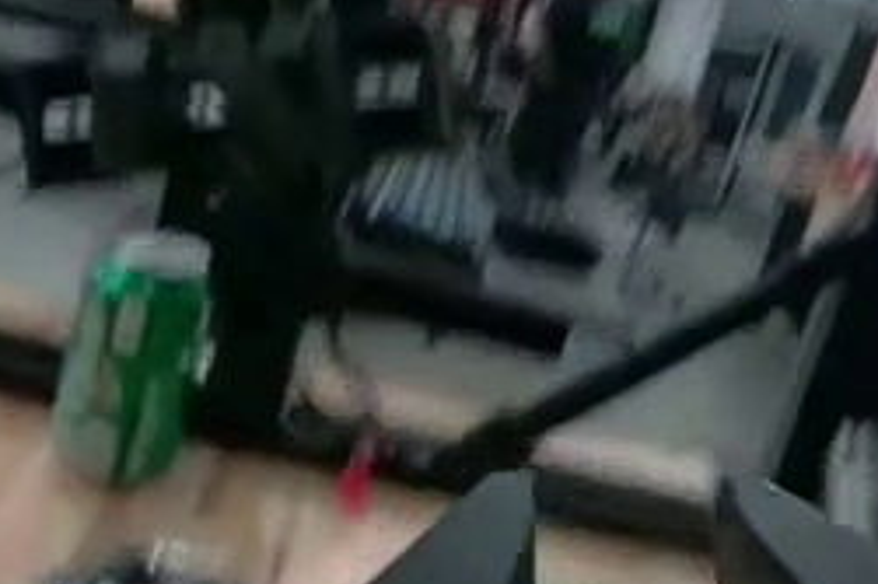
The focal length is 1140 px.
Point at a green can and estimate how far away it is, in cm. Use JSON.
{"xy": [134, 368], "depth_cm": 56.1}
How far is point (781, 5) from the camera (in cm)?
394.1
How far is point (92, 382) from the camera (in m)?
0.56
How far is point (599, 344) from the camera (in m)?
1.03
